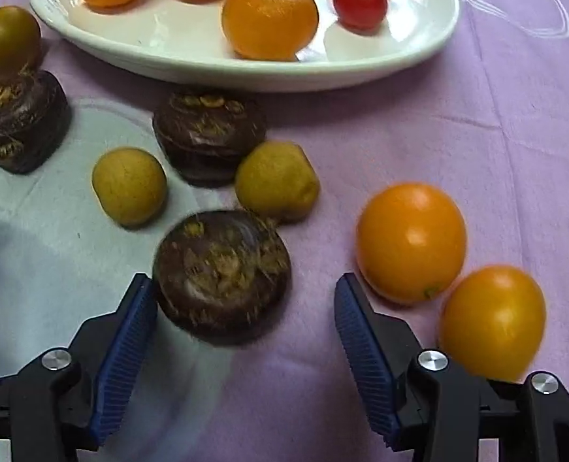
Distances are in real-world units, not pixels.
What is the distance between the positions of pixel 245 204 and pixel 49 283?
0.073 metres

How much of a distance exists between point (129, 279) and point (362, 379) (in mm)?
80

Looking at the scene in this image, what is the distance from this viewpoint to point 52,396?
0.064 metres

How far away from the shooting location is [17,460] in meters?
0.048

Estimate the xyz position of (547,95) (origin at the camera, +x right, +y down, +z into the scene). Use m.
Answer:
(0.168, -0.078, 0.203)

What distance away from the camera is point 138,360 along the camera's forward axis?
10.0 centimetres

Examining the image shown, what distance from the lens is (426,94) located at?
7.41 inches

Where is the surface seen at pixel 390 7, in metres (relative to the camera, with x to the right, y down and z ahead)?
(0.068, -0.133, 0.213)

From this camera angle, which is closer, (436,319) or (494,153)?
(436,319)

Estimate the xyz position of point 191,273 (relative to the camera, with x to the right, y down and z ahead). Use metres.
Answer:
(-0.026, 0.012, 0.111)

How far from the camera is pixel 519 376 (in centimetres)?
10.4

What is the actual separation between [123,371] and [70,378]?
0.016 metres

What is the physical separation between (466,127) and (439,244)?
0.097 metres

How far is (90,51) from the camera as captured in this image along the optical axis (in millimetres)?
138

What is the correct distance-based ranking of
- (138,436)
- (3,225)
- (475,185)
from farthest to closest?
(475,185) → (3,225) → (138,436)

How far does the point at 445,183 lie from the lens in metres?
0.163

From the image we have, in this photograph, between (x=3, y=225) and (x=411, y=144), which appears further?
(x=411, y=144)

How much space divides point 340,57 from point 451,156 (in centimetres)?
7.2

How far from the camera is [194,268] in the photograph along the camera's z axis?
0.365ft

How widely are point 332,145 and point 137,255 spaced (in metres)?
0.089

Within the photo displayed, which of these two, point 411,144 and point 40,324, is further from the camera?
point 411,144

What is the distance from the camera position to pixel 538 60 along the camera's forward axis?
22.0cm

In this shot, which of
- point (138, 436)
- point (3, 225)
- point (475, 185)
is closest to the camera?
point (138, 436)
